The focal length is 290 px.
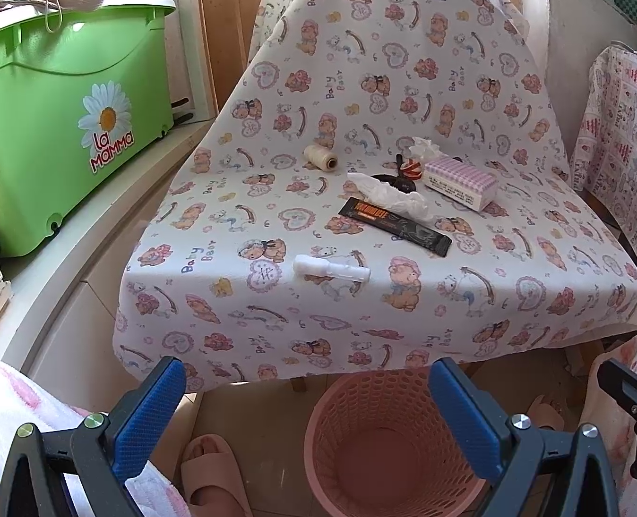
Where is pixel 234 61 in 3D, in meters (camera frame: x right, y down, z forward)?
(-0.199, -0.490, 0.575)

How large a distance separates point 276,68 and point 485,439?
0.37 m

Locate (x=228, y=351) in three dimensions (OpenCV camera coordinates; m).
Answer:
(-0.095, 0.097, 0.285)

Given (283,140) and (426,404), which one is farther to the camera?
(426,404)

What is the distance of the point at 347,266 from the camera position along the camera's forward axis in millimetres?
193

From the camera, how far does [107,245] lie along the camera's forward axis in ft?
0.90

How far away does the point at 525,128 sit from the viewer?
1.068 feet

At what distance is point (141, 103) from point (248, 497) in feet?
2.28

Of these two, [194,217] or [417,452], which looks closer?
[194,217]

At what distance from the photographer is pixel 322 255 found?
21.7 cm

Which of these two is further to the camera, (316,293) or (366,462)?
(366,462)

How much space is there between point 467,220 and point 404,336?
12.6 cm

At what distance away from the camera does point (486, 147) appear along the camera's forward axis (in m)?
0.36

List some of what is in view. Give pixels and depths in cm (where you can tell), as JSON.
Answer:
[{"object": "bear-print cloth", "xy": [288, 224], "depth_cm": 24.8}, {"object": "small white tube", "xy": [332, 269], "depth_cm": 19.3}, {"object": "thread spool", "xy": [320, 156]}, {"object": "crumpled white tissue", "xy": [396, 193], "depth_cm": 23.5}, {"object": "black snack wrapper", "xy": [396, 226], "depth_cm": 23.2}, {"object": "pink tissue pack", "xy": [462, 182], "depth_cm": 25.6}]

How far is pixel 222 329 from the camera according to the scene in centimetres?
25.9

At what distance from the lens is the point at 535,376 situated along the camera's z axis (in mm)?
517

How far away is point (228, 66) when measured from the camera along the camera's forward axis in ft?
1.90

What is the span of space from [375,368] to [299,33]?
0.39m
